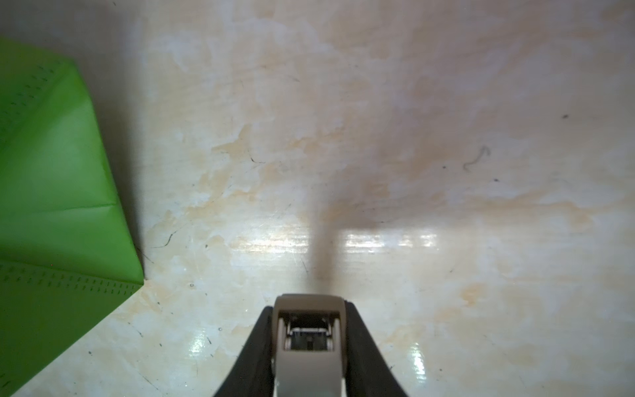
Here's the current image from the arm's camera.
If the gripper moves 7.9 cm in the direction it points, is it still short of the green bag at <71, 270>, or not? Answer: no
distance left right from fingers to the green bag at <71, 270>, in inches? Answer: Should be 6 in left.
